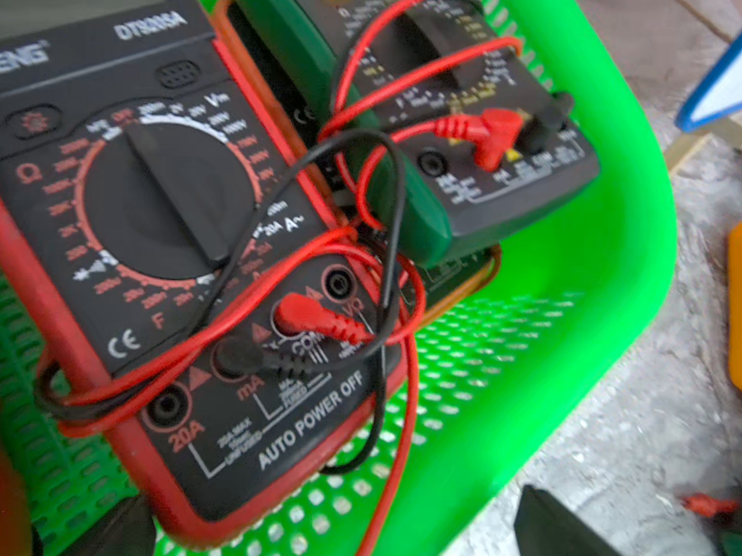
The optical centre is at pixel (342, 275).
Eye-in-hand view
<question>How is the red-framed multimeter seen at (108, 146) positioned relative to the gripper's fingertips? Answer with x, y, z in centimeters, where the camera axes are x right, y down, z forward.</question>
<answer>(-5.8, -8.4, 0.3)</answer>
